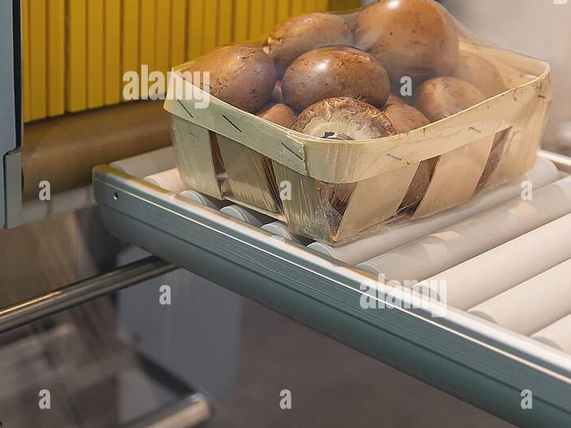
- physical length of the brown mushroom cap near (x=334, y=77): 5.2 cm
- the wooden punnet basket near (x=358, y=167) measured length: 17.9 cm
